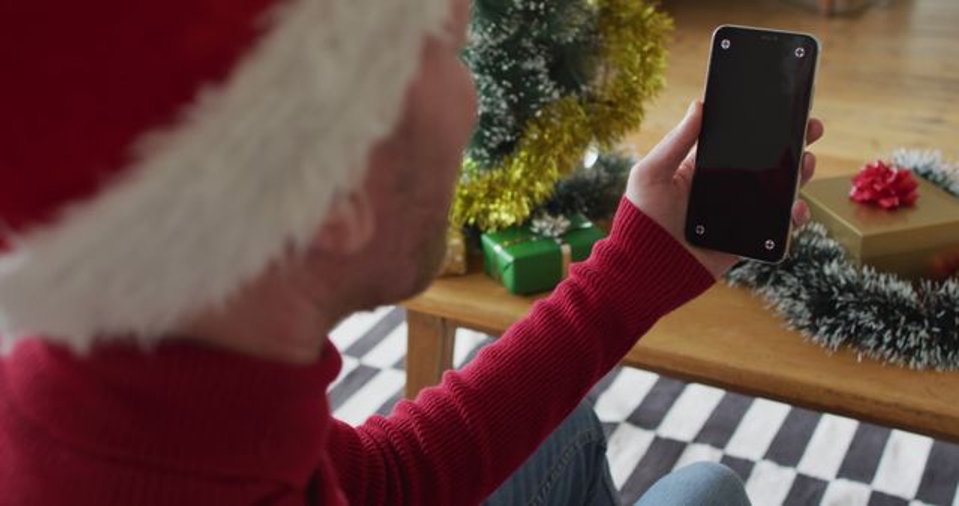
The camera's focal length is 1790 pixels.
**width of the smartphone seen at (751,139)? Give it in cm. Return JSON.**
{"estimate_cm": 8}

**What is the length of the red ribbon bow seen at (884,186) at its widest or tallest, whichever is longer? Give it in cm. Return JSON.**
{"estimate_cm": 6}

**What is the distance between the camera and the smartphone seen at (751,139)? Give it in cm. Return JSON.**
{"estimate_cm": 134}

**Please report the distance between the lens and the red ribbon bow seen at (884,186). Give it in cm. Return JSON.**
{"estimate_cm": 153}

**how long is the smartphone seen at (751,139)
Give it in cm. Return JSON.**
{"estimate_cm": 17}

